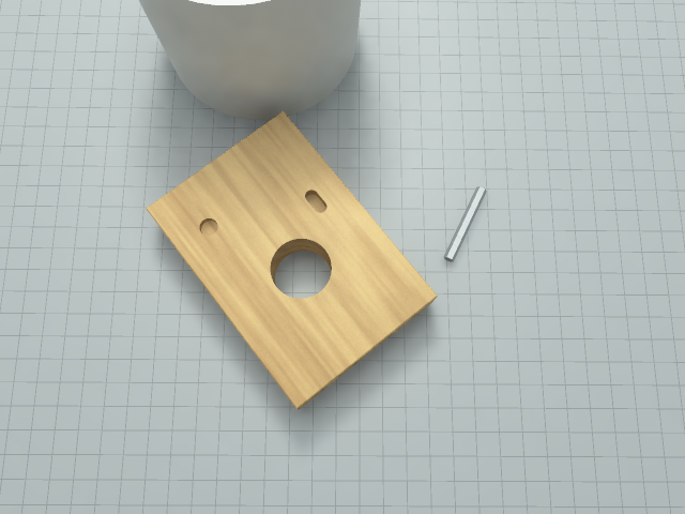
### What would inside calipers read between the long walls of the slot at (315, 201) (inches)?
about 0.2 inches

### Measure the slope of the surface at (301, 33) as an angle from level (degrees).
about 89 deg

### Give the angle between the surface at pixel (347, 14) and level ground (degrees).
about 89 deg

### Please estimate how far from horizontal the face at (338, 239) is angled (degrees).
about 0 deg

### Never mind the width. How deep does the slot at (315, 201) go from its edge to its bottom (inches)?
about 0.2 inches

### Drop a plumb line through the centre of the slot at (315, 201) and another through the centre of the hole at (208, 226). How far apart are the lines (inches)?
about 1.9 inches

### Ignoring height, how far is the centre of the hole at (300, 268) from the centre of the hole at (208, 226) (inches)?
about 1.7 inches

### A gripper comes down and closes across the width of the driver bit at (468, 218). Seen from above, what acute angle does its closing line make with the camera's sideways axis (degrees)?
about 24 deg

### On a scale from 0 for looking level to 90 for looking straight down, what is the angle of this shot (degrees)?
about 76 deg

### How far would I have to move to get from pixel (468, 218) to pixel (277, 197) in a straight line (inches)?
about 3.5 inches

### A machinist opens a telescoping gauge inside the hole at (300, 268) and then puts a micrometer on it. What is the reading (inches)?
about 1.0 inches

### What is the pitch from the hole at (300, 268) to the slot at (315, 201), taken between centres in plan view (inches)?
about 1.2 inches

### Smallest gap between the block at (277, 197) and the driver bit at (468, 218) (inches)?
about 0.7 inches

